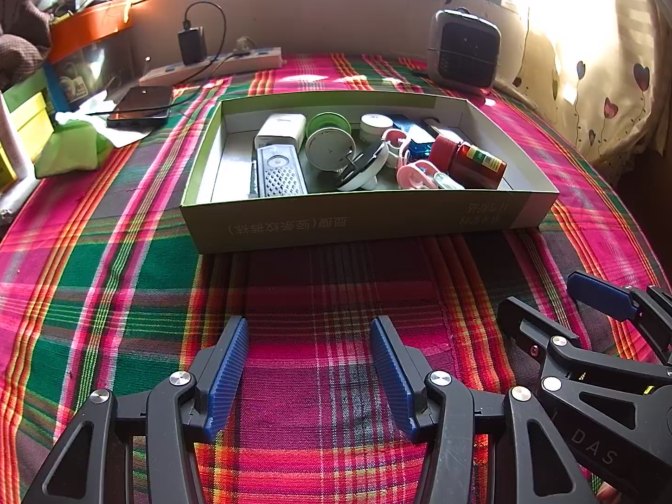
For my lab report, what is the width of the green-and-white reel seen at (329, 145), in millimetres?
32 millimetres
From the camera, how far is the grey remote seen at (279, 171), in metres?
0.162 metres
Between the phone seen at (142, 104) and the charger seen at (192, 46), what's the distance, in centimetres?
18.3 centimetres
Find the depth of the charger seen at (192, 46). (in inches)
14.5 inches
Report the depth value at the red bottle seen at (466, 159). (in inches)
6.8 inches
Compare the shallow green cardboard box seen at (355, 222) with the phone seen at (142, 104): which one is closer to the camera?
The shallow green cardboard box
